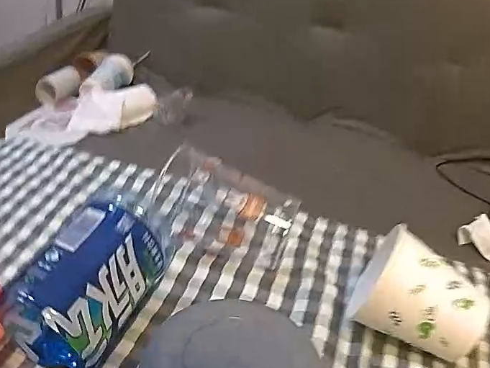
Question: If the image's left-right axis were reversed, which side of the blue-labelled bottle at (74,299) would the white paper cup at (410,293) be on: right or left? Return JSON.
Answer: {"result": "left"}

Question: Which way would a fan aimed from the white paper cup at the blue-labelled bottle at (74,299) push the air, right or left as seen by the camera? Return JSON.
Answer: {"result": "left"}

